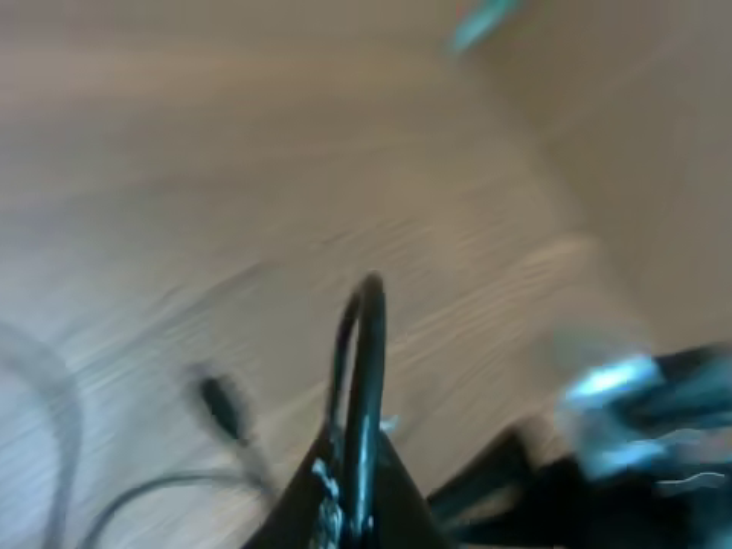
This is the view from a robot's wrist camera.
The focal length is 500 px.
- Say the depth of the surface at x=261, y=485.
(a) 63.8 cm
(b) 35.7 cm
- b
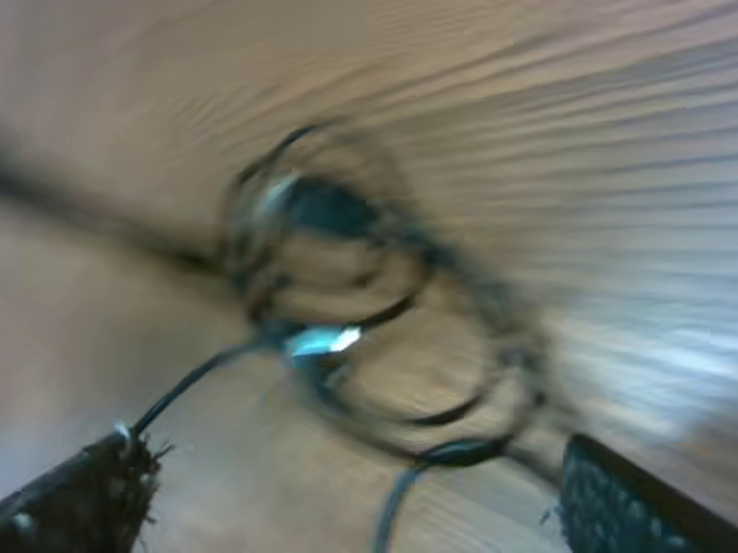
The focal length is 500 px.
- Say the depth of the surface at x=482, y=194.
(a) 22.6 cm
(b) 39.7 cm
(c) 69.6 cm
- a
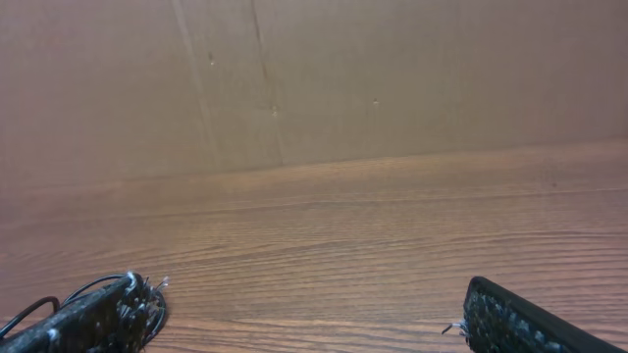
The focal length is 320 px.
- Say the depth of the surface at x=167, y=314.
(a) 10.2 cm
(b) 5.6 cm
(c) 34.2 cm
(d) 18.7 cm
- c
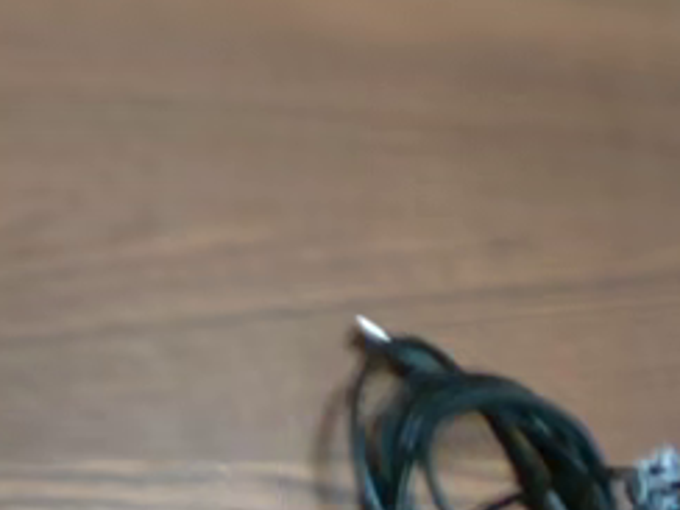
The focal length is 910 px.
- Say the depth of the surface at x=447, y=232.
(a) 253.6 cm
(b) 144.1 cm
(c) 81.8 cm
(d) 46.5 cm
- d
